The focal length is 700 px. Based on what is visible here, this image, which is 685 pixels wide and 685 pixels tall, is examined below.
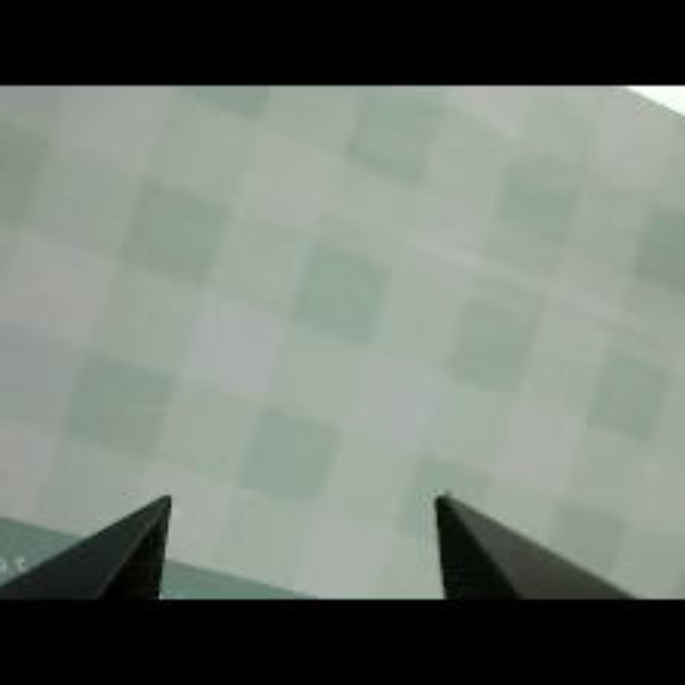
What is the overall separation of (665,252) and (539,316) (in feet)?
0.250

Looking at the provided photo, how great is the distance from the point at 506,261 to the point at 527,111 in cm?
7.3

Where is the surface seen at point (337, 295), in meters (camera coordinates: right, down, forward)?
(0.019, -0.040, 0.322)

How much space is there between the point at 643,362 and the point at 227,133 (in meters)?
0.233

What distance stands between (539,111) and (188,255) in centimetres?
18.4

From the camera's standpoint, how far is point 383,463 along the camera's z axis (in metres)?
0.329

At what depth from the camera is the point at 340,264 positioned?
322 millimetres

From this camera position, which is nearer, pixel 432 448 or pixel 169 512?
pixel 169 512

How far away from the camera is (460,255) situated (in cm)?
33.4

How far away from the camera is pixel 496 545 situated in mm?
159

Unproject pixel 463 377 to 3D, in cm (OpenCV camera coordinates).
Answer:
(7.9, -0.2, 33.6)

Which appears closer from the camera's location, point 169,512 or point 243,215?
point 169,512

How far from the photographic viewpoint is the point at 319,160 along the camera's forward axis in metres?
0.318

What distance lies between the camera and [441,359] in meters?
0.334

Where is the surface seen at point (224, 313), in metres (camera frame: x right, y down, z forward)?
(-0.032, -0.030, 0.312)

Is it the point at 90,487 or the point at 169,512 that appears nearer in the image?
the point at 169,512

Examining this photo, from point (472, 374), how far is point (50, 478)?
198mm

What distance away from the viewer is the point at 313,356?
321 mm

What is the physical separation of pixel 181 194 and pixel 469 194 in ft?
0.443

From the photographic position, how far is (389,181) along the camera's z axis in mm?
325

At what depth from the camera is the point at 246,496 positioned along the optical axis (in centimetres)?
31.7
